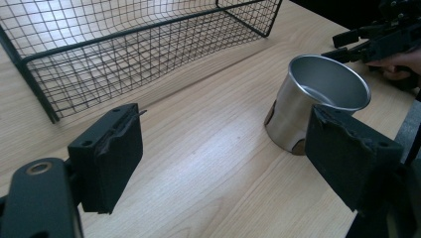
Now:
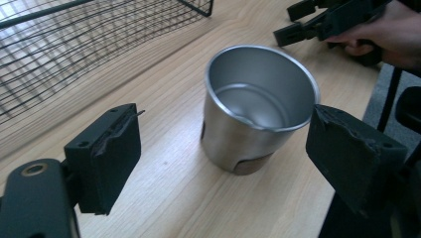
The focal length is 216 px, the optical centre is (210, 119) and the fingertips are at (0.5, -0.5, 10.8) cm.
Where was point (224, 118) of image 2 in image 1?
[301, 98]
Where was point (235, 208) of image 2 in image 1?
[293, 177]
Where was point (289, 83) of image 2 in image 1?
[344, 86]
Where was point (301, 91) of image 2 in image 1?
[354, 92]
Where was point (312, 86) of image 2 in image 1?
[364, 87]
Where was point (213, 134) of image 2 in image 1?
[284, 115]
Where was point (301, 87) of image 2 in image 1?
[354, 89]
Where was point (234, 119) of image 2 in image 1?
[311, 98]
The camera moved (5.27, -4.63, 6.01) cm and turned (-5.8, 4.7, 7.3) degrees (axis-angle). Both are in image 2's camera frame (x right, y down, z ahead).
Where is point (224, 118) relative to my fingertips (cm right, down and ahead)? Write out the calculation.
Match in image 1: (301, 98)
Lens distortion: small
Corrected for the turn = (301, 98) rotated by (5.8, -4.7, -7.3) degrees = (278, 66)
Parallax in x = 278 − 224 = 54 px
Pixels from centre = 278 − 210 = 68 px
Depth = (focal length × move right − pixels from centre × move ahead) ÷ parallax = (216 × 5.27 − 68 × 6.01) ÷ 54 = (1138.32 − 408.68) ÷ 54 = 729.64 ÷ 54 = 13.5 cm
Right of the camera = (x − centre x) × depth ÷ focal length = (224 − 210) × 13.5 ÷ 216 = 0.9 cm
Down from the camera = (y − centre y) × depth ÷ focal length = (118 − 119) × 13.5 ÷ 216 = -0.1 cm
From the fingertips = (right, down, depth) − fingertips = (0.9, -0.1, 13.5) − (0.5, -0.5, 10.8) = (0.4, 0.4, 2.7) cm
Between the fingers? no
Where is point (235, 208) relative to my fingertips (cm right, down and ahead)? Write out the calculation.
Match in image 1: (293, 177)
Lens distortion: small
Corrected for the turn = (293, 177) rotated by (5.8, -4.7, -7.3) degrees = (277, 144)
Parallax in y = 144 − 208 = -64 px
Pixels from centre = 144 − 119 = 25 px
Depth = (focal length × move down − pixels from centre × move ahead) ÷ parallax = (216 × (-4.63) − 25 × 6.01) ÷ (-64) = (-1000.08 − 150.25) ÷ (-64) = -1150.33 ÷ (-64) = 18.0 cm
Right of the camera = (x − centre x) × depth ÷ focal length = (235 − 210) × 18.0 ÷ 216 = 2.1 cm
Down from the camera = (y − centre y) × depth ÷ focal length = (208 − 119) × 18.0 ÷ 216 = 7.4 cm
From the fingertips = (right, down, depth) − fingertips = (2.1, 7.4, 18.0) − (0.5, -0.5, 10.8) = (1.6, 7.9, 7.2) cm
Between the fingers? no
